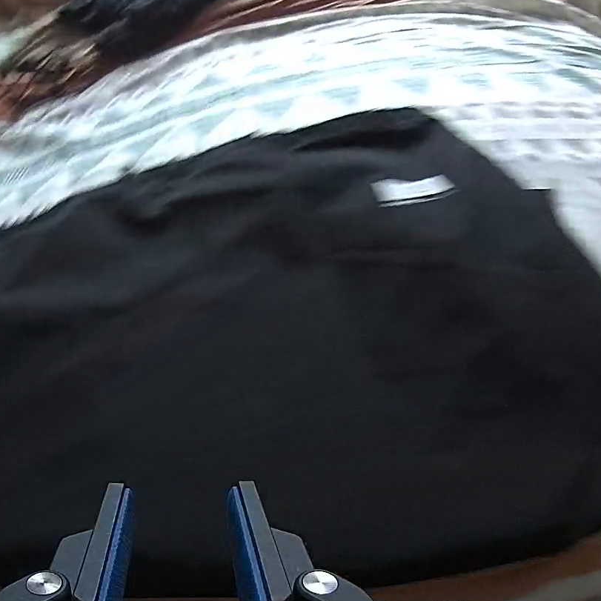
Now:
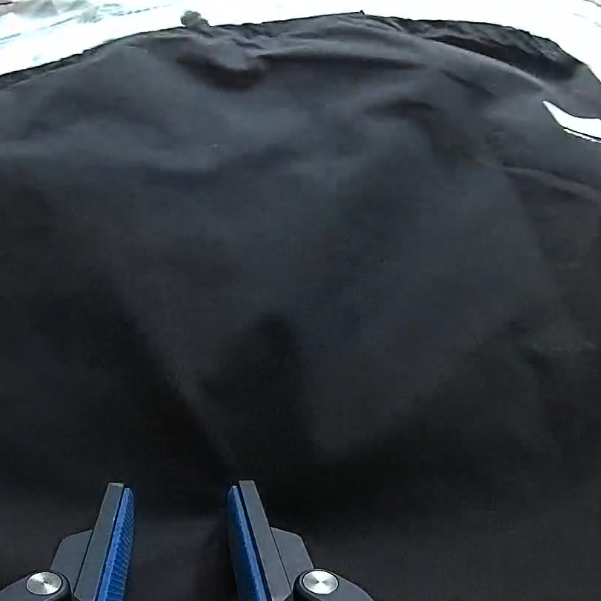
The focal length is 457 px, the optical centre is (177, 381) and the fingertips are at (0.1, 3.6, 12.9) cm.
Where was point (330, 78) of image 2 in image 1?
[213, 215]
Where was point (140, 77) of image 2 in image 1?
[90, 231]
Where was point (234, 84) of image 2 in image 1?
[149, 232]
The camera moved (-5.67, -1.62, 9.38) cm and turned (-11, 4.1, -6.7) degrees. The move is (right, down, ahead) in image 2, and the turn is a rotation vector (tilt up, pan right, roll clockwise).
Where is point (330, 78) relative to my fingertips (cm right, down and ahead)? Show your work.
Same point in image 1: (213, 215)
Lens distortion: too large to triangulate
Depth: about 18.5 cm
Right of the camera: about 7.8 cm
Down from the camera: about -15.4 cm
From the fingertips = (right, down, depth) - fingertips = (7.8, -15.4, 18.5) - (0.1, 3.6, 12.9) = (7.7, -19.0, 5.6) cm
Between the fingers? no
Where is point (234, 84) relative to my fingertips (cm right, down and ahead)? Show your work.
Same point in image 1: (149, 232)
Lens distortion: too large to triangulate
Depth: about 19.4 cm
Right of the camera: about 2.9 cm
Down from the camera: about -15.0 cm
From the fingertips = (right, down, depth) - fingertips = (2.9, -15.0, 19.4) - (0.1, 3.6, 12.9) = (2.8, -18.6, 6.5) cm
Between the fingers? no
